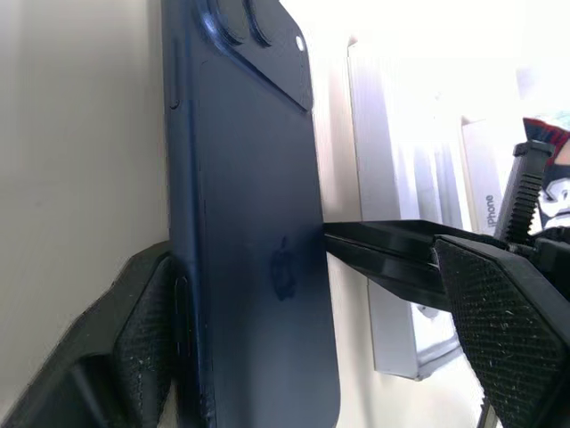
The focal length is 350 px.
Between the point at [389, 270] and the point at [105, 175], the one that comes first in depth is the point at [105, 175].
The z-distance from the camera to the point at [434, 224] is 13.3 centimetres.
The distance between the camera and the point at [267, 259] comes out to 10.7 centimetres.
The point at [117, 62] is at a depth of 9.3 centimetres.
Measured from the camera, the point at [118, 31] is 9.5 centimetres away.
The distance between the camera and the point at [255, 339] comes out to 9.5 centimetres.
